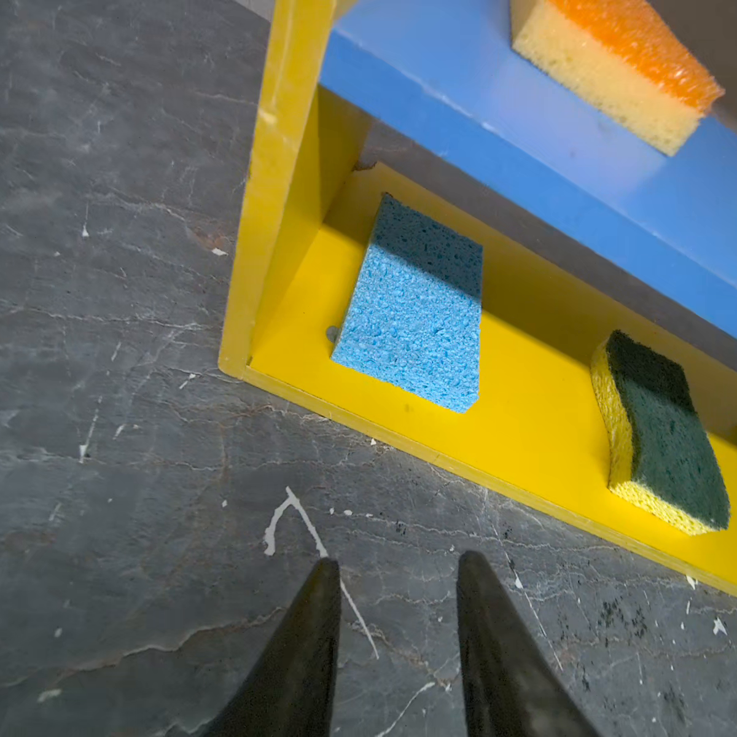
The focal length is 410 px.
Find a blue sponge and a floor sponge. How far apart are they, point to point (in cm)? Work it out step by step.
Blue sponge: pixel (407, 341), depth ≈ 21.2 cm
Floor sponge: pixel (665, 471), depth ≈ 23.3 cm
Gap across the image ≈ 16.2 cm
Depth gap = 23.3 − 21.2 = 2.1 cm
Total distance = √(gap across the image² + depth gap²) = √(16.2² + 2.1²) = 16.3 cm
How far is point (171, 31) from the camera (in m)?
0.313
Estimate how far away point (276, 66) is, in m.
0.094
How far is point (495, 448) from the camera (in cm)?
22.1
